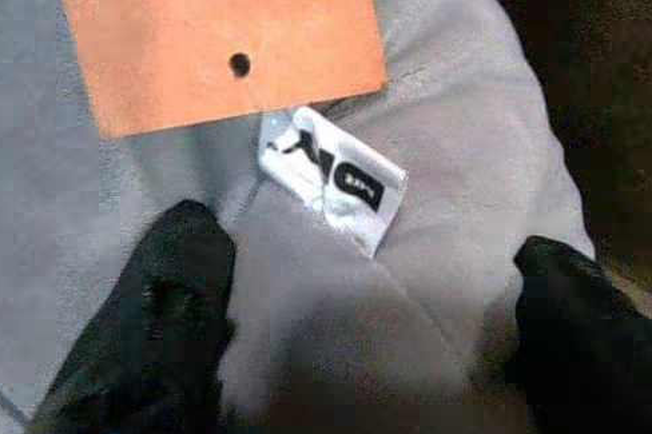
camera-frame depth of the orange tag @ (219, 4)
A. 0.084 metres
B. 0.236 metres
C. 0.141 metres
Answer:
A
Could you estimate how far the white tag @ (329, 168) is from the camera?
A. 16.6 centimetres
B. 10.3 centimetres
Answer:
B
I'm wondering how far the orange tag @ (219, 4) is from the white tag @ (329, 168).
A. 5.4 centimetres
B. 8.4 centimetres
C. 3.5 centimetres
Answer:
C
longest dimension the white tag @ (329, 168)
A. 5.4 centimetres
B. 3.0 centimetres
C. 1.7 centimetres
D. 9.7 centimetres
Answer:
B
